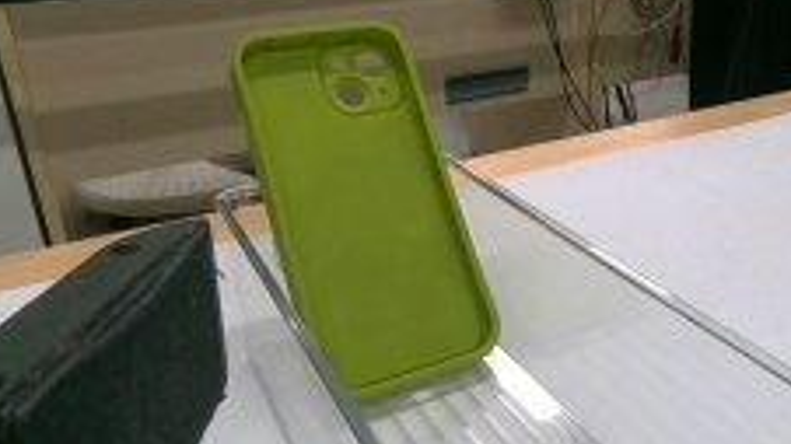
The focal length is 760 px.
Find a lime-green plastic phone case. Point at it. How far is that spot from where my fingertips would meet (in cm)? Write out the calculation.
Where the fingertips would meet: at (553, 251), depth ≈ 11.4 cm
Lime-green plastic phone case: at (386, 281), depth ≈ 30.5 cm
Ahead = object depth − fingertip depth = 30.5 − 11.4 = 19.1 cm
Right of the fingertips ≈ -5.1 cm
Down from the fingertips ≈ 2.5 cm
Straight-line distance = √(ahead² + right² + down²) = √(19.1² + (-5.1)² + 2.5²) = 19.9 cm
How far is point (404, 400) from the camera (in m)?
0.292
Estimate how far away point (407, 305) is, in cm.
30.5
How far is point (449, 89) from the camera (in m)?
1.655
